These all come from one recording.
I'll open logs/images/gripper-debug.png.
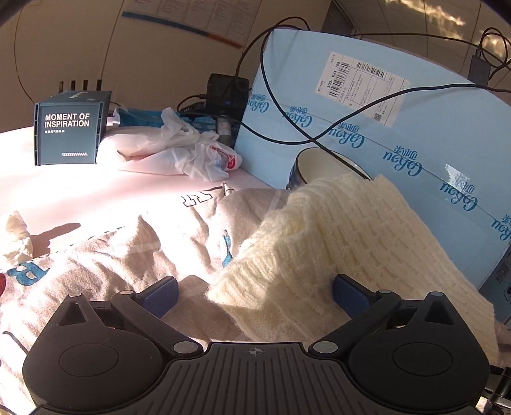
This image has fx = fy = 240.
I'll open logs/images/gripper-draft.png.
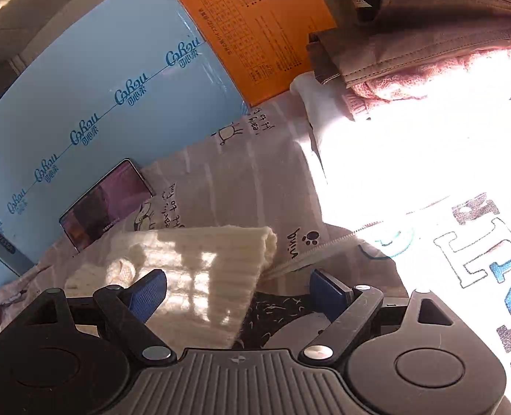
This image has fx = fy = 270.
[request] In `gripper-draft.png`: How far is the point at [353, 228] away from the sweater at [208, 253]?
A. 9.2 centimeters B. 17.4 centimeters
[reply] A
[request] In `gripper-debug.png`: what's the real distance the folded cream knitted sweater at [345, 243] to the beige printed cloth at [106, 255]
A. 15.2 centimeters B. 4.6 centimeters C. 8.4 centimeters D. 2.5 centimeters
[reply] A
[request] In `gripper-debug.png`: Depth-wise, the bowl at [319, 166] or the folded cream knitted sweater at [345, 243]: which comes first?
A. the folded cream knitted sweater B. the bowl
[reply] A
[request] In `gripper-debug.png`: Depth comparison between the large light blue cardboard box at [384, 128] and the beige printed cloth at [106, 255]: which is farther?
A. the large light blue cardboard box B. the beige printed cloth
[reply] A
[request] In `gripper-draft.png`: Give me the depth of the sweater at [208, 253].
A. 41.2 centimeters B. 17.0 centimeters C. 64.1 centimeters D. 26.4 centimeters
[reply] B
